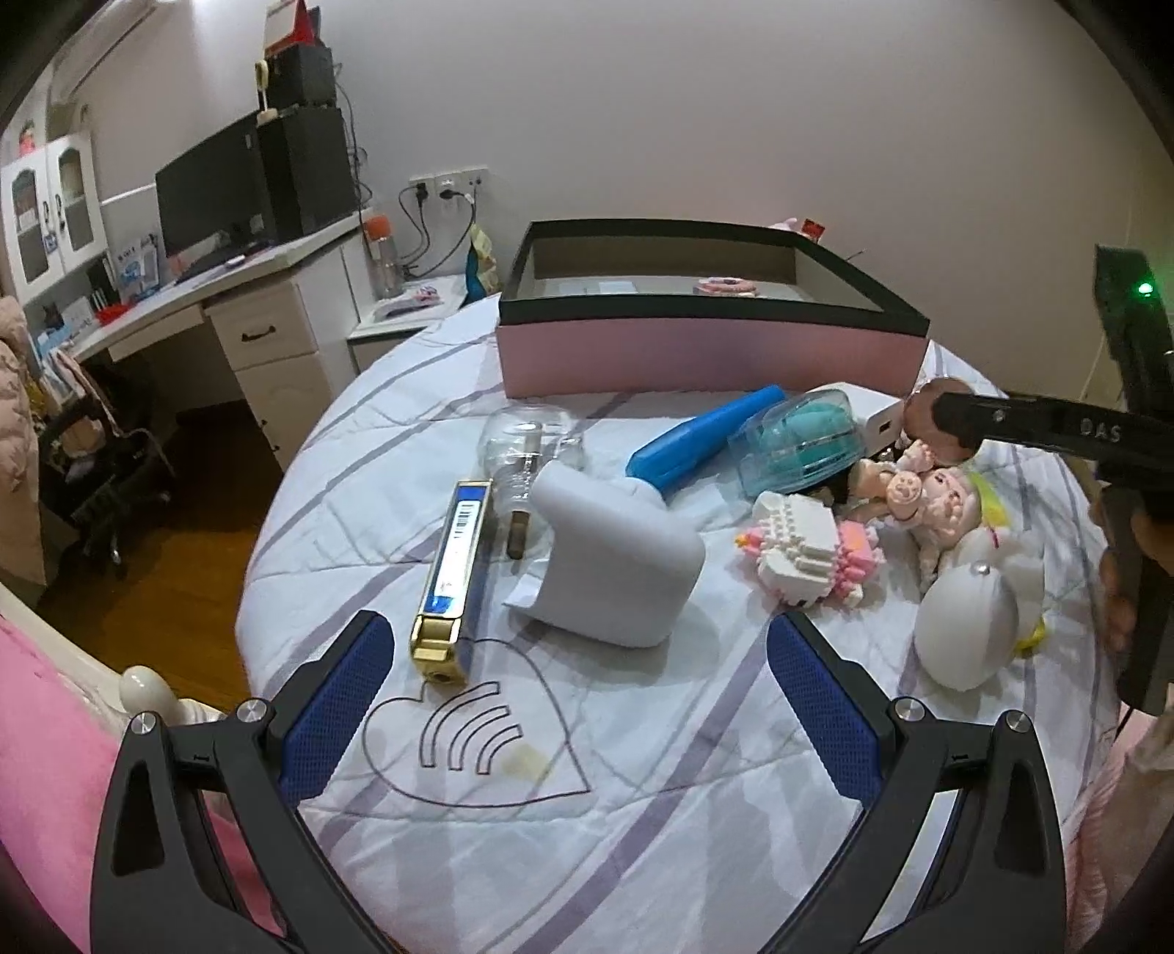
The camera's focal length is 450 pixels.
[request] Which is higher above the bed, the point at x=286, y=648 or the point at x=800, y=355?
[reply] The point at x=800, y=355.
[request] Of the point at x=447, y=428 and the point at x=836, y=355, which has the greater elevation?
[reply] The point at x=836, y=355.
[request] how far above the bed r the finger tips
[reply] 0.8 inches.
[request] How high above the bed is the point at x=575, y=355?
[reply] 0.9 inches.
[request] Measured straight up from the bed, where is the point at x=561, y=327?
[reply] 1.5 inches.
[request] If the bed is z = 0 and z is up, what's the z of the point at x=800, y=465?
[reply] 1.0 inches.
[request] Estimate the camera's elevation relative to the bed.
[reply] 5.3 inches.
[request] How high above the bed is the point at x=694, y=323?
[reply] 1.6 inches.
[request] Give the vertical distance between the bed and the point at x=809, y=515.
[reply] 0.8 inches.
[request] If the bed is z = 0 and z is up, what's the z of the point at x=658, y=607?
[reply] 0.8 inches.
